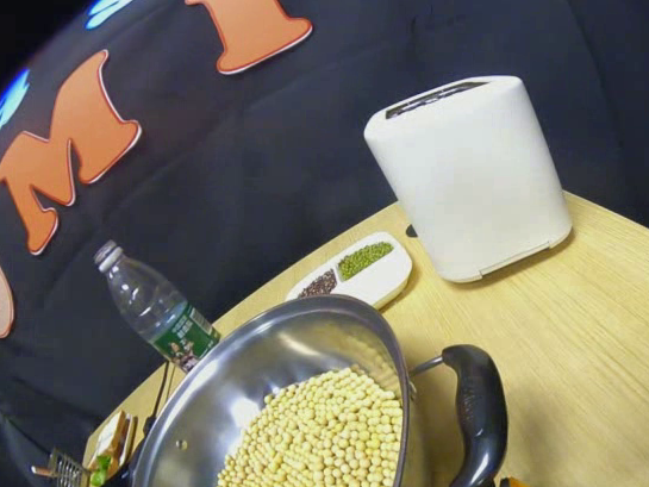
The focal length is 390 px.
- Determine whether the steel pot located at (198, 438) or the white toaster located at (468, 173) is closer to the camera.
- the white toaster
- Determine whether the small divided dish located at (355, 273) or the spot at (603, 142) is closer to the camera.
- the small divided dish located at (355, 273)
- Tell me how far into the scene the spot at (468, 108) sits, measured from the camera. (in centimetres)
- about 22.7 centimetres
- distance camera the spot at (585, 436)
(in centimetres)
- about 12.9 centimetres
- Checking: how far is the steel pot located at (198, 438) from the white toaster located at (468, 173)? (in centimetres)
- about 34.0 centimetres
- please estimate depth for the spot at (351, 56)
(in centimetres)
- about 61.1 centimetres
